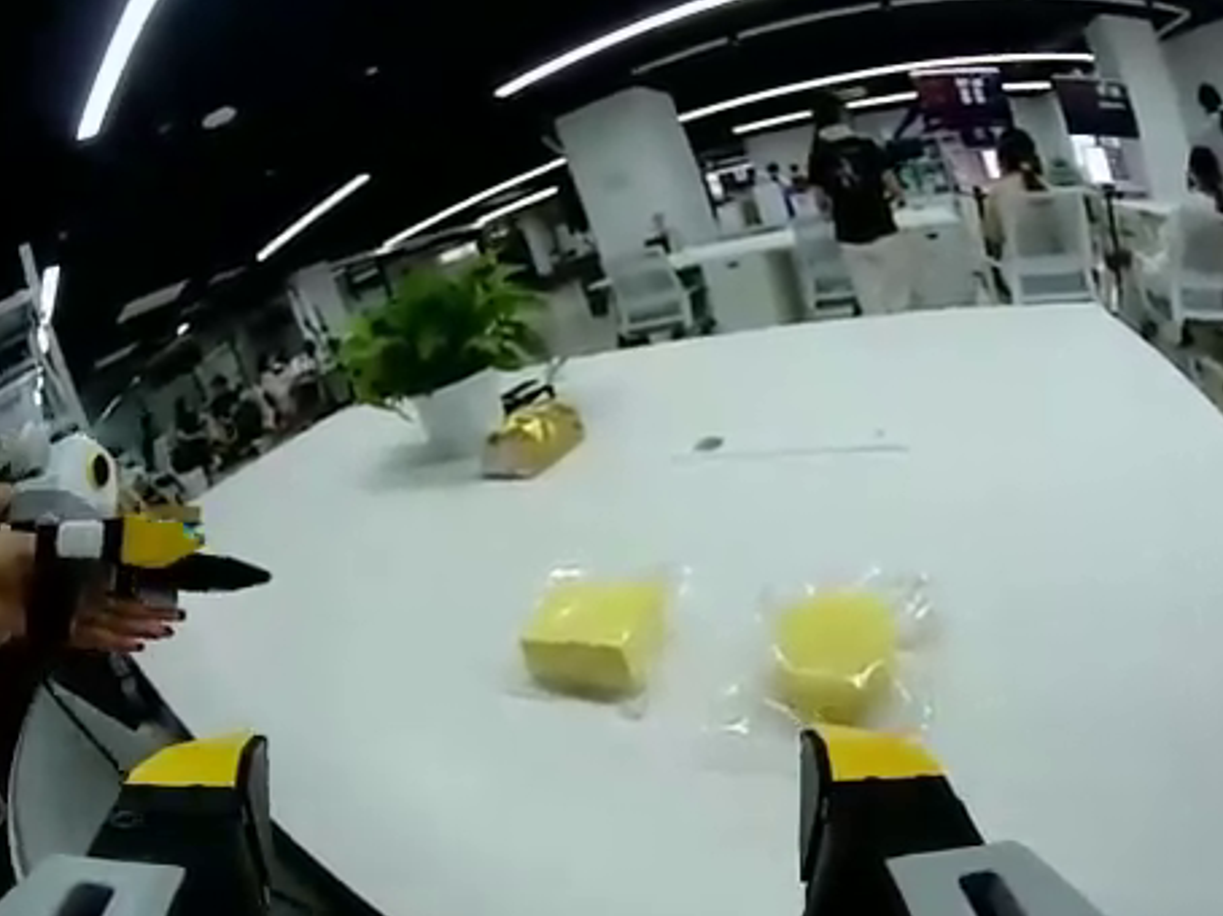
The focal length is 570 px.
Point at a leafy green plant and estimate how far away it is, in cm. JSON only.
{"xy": [448, 327], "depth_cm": 87.4}
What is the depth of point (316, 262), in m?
5.117
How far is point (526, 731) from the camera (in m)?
0.360
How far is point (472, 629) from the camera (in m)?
0.495
